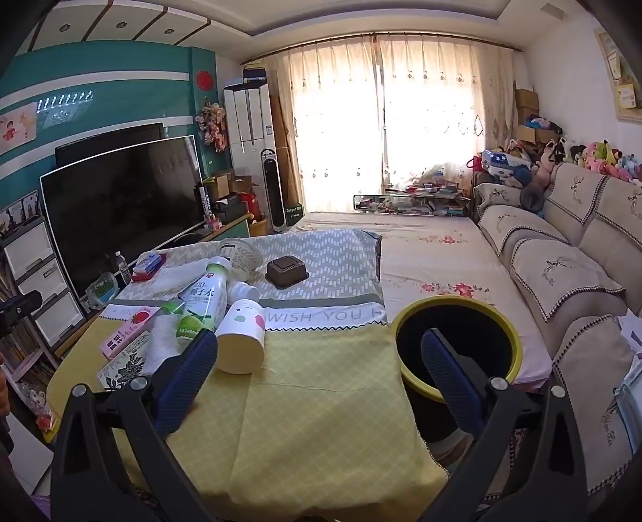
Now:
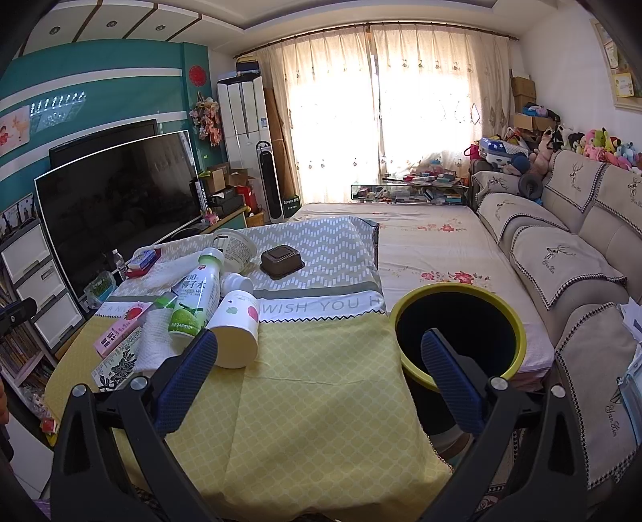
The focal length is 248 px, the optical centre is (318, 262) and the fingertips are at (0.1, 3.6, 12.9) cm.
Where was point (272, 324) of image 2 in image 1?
[278, 333]
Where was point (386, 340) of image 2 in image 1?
[387, 350]
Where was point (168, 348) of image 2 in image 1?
[175, 352]
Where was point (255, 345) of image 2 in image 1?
[261, 353]
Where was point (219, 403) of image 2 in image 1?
[226, 407]
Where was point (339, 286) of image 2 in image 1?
[342, 297]
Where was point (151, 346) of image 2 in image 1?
[159, 350]
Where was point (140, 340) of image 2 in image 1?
[147, 344]
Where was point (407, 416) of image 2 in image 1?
[406, 422]
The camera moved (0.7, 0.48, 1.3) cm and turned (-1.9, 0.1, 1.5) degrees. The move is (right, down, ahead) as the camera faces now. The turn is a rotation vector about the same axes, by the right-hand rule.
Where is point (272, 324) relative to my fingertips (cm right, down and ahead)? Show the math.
Same point in image 1: (278, 333)
Lens distortion: small
Without the rotation = (278, 333) rotated by (1.9, -0.1, -1.5) degrees = (280, 325)
Parallax in x = 280 − 272 = 8 px, too small to triangulate
Depth ≈ 32.3 cm
Right of the camera ≈ -6.2 cm
Down from the camera ≈ 8.4 cm
From the fingertips = (right, down, depth) − fingertips = (-6.2, 8.4, 32.3) − (0.1, 3.6, 12.9) = (-6.3, 4.8, 19.4) cm
Between the fingers? no
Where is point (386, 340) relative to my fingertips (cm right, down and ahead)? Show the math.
Same point in image 1: (387, 350)
Lens distortion: small
Without the rotation = (387, 350) rotated by (1.9, -0.1, -1.5) degrees = (388, 339)
Parallax in x = 388 − 386 = 2 px, too small to triangulate
Depth ≈ 27.6 cm
Right of the camera ≈ 8.1 cm
Down from the camera ≈ 9.2 cm
From the fingertips = (right, down, depth) − fingertips = (8.1, 9.2, 27.6) − (0.1, 3.6, 12.9) = (8.0, 5.6, 14.7) cm
Between the fingers? no
